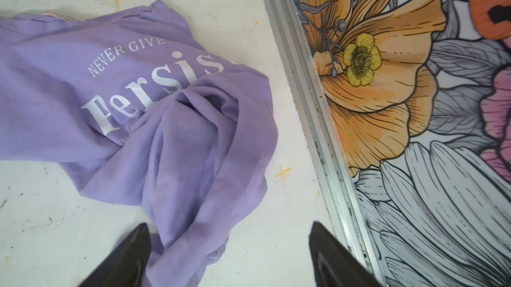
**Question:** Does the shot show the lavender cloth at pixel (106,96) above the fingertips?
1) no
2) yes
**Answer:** 2

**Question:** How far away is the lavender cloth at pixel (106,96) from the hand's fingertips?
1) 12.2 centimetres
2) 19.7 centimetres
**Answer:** 2

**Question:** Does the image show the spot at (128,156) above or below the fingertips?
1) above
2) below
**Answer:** 1

